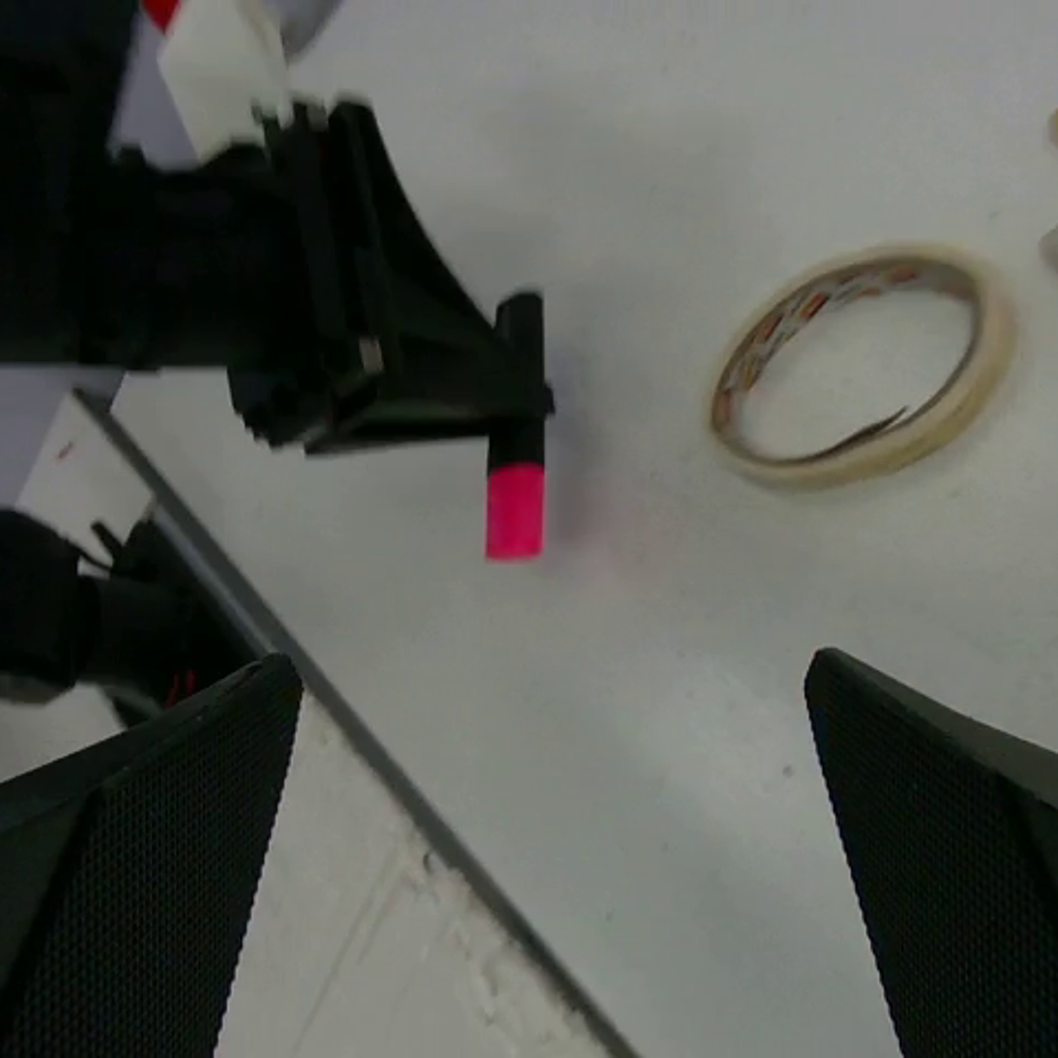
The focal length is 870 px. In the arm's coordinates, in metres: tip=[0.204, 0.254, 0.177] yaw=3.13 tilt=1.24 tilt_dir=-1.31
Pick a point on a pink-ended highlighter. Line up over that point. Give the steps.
Pink-ended highlighter: at (516, 441)
Going straight down, the gripper lands at: (883, 709)
Error right in the picture ≈ -0.103 m
Error up in the picture ≈ 0.098 m
Picture right, in the arm's axes = (cos(yaw), sin(yaw)) = (cos(3.13), sin(3.13)) = (-1.000, 0.012)
Picture up, in the arm's axes = (-sin(yaw), cos(yaw)) = (-0.012, -1.000)
Move = error right × picture right + error up × picture up = -0.103 × (-1.000, 0.012) + 0.098 × (-0.012, -1.000) = (0.102, -0.099) m
Goal = tip + move = (0.204, 0.254) + (0.102, -0.099) = (0.306, 0.155) m
Length of the move = √(0.102² + (-0.099)²) = 0.142 m
Lined up before moving (within 0.02 m)? 0.142 ≥ 0.02, so no
